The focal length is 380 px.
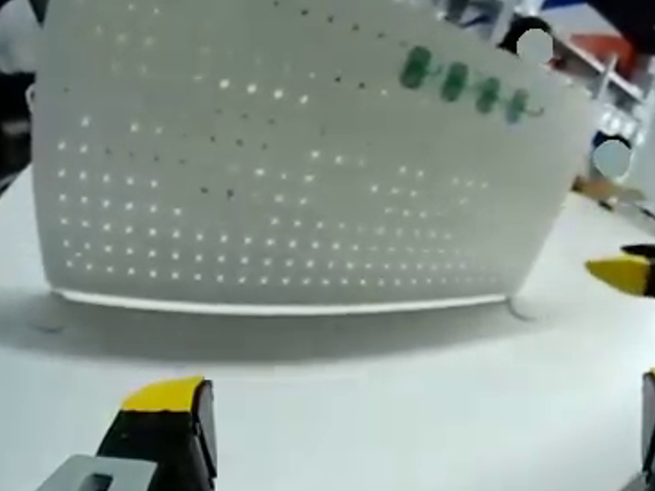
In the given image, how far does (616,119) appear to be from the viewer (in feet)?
10.14

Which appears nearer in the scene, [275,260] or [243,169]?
[243,169]

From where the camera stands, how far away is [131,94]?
0.951ft

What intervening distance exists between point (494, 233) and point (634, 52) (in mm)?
5039

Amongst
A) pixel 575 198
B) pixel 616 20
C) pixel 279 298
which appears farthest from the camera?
pixel 616 20

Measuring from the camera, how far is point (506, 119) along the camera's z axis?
0.41 meters

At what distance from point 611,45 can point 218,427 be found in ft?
16.50

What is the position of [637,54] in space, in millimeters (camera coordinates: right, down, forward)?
(3839, -2421, 3199)

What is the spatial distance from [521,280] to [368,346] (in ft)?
1.08

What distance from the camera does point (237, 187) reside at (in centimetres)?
36.9

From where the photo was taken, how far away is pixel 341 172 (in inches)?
15.41

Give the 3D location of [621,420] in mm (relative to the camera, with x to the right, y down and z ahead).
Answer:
(380, 263, 372)

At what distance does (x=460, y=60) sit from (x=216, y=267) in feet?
1.14

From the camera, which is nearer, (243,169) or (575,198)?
(243,169)

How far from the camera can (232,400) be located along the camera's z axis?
0.34 meters

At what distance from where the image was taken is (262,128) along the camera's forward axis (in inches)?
13.47

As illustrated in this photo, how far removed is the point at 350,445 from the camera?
0.33 metres

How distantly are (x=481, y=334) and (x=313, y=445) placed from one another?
0.32 metres

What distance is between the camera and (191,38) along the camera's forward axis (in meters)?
0.28

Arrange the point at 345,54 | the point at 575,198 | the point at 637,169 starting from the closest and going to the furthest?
1. the point at 345,54
2. the point at 575,198
3. the point at 637,169

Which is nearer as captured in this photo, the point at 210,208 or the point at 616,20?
the point at 210,208

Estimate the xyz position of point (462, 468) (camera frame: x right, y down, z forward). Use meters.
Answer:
(0.116, 0.225, 0.315)

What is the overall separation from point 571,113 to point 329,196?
36.5cm
